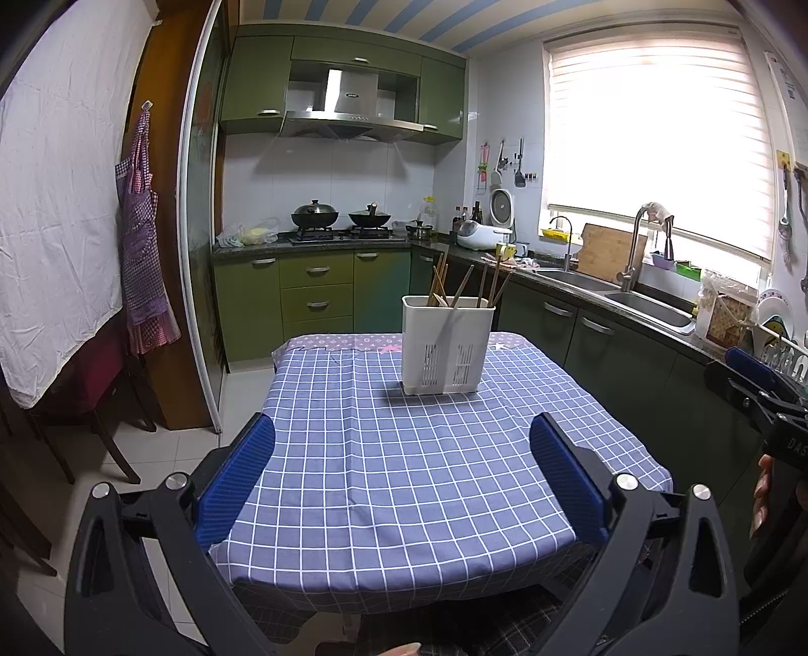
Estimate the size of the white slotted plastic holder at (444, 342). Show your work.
True span ~ 14.0 cm
Edges: (402, 345), (487, 345)
Span in pixels = 487 - 402 = 85 px
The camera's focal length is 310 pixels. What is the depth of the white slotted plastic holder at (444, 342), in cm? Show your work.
Distance = focal length * true span / span in pixels = 310 * 14.0 / 85 = 51.1 cm
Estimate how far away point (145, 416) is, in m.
1.165
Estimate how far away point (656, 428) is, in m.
0.685
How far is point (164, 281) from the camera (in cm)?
100.5
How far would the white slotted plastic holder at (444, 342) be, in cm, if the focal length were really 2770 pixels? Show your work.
Distance = focal length * true span / span in pixels = 2770 * 14.0 / 85 = 456.2 cm
